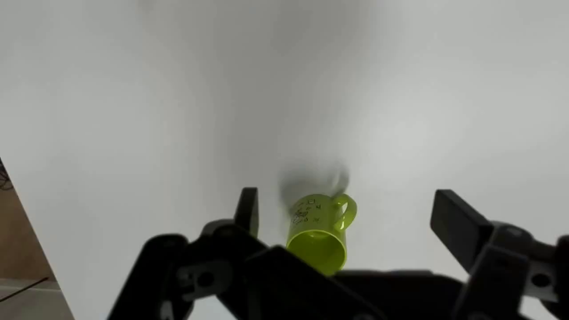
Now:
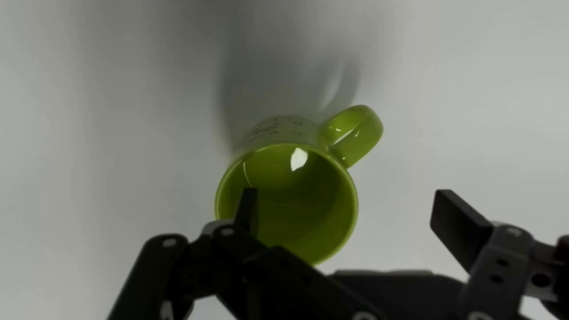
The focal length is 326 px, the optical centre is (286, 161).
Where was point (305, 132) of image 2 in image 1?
[321, 217]
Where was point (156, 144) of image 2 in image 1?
hidden
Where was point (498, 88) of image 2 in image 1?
[428, 169]
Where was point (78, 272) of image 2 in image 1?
hidden
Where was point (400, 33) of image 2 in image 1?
[366, 150]
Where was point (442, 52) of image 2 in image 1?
[391, 156]
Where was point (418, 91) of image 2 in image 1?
[382, 175]
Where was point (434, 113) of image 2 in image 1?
[393, 184]
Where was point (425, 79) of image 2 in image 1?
[385, 169]
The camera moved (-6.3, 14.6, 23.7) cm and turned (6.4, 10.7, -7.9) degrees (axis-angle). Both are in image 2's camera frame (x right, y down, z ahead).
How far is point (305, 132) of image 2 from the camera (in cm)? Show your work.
Match in image 1: (321, 217)
Lens distortion: small
With the camera's turn undone = (321, 217) rotated by (-6.4, -10.7, 7.9) degrees = (249, 256)
Shift in y = 256 - 132 = 124 px
Pixels from centre = 256 - 161 = 95 px
Depth = (focal length * move down - pixels from centre * move ahead) / shift = (326 * 14.6 - 95 * 23.7) / 124 = (4759.6 - 2251.5) / 124 = 2508.1 / 124 = 20.2 cm
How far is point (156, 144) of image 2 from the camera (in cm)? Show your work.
Match in image 1: hidden, so can't triangulate
Depth by eye: about 27.5 cm
